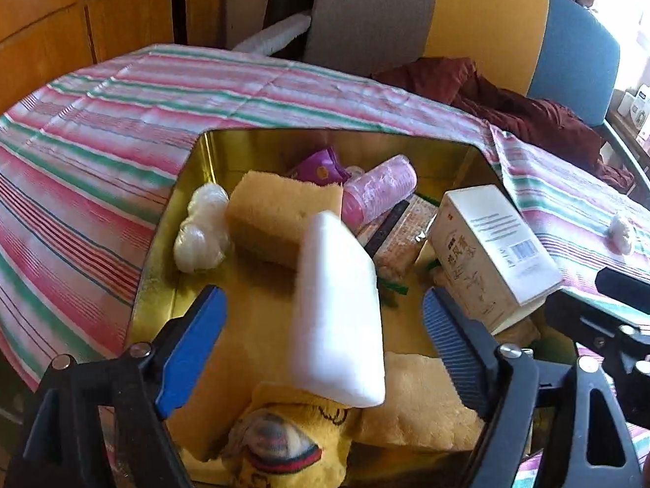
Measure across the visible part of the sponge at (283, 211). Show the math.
Actual span ≈ 6.1 cm
Edge pixels: (274, 262), (289, 178)
Apparent span = √((289 - 274)² + (262 - 178)²) = 85 px
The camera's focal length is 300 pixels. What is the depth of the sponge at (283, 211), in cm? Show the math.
Distance = focal length × actual span / apparent span = 300 × 6.1 / 85 = 21.5 cm
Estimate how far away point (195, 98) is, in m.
0.396
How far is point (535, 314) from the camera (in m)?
0.179
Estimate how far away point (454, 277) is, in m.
0.200
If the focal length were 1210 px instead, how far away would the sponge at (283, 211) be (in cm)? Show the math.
Distance = focal length × actual span / apparent span = 1210 × 6.1 / 85 = 86.8 cm
